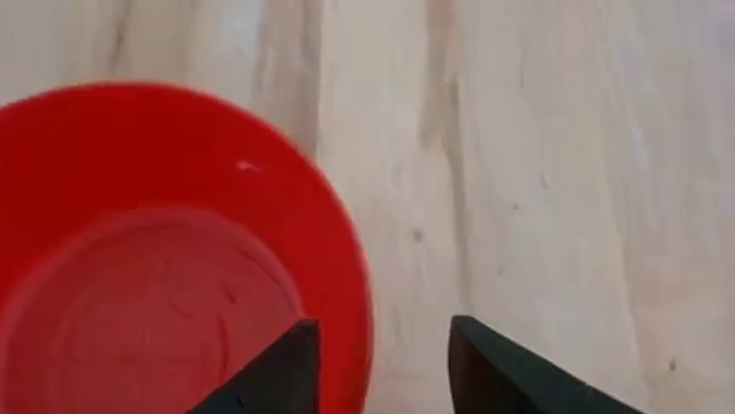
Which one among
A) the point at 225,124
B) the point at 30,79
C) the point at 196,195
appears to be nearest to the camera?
the point at 225,124

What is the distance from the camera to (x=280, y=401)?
68 millimetres

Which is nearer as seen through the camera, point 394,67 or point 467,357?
point 467,357

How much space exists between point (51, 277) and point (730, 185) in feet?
0.70

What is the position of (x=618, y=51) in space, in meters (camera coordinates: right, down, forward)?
(0.089, -0.055, 0.203)

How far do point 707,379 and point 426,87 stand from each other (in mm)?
122

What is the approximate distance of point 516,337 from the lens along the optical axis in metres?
0.16

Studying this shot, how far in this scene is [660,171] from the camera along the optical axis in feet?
0.60

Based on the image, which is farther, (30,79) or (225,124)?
(30,79)

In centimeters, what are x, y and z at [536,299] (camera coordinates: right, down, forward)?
(4.9, 2.7, 16.2)

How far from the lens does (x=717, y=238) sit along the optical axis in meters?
0.17

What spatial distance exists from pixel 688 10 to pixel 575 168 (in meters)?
0.09

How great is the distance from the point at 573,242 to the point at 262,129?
0.10 metres

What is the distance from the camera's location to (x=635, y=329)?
0.16 metres

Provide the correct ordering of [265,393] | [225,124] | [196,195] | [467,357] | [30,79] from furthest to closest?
1. [30,79]
2. [196,195]
3. [225,124]
4. [467,357]
5. [265,393]

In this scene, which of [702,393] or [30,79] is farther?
[30,79]

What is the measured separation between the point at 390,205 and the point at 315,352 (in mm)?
88

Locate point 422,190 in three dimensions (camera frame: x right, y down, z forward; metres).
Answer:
(0.017, -0.005, 0.175)

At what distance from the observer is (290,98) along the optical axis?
18.7cm

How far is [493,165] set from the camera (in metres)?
0.18

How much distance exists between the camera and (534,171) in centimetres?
18.0

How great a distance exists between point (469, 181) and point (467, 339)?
8.9cm

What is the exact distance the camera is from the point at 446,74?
0.19 meters
